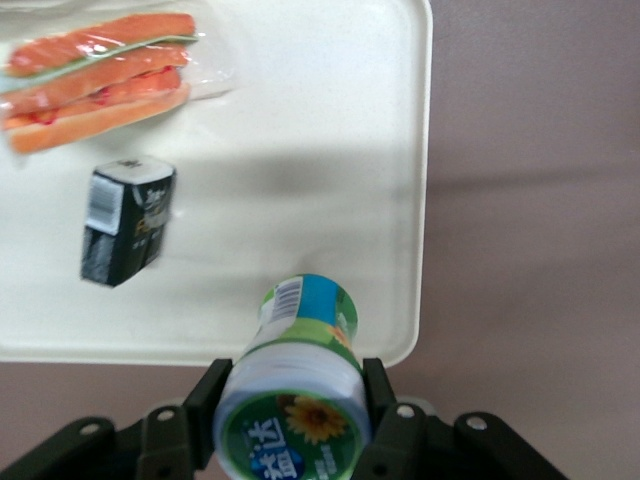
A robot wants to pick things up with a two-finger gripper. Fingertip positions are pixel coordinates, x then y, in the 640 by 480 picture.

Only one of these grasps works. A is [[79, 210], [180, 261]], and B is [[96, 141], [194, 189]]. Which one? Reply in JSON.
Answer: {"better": "A", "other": "blocked"}

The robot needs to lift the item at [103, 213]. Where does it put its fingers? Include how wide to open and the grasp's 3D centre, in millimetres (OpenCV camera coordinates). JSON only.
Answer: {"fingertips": [[81, 196], [185, 239]], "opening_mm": 73, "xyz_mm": [-126, -15, 253]}

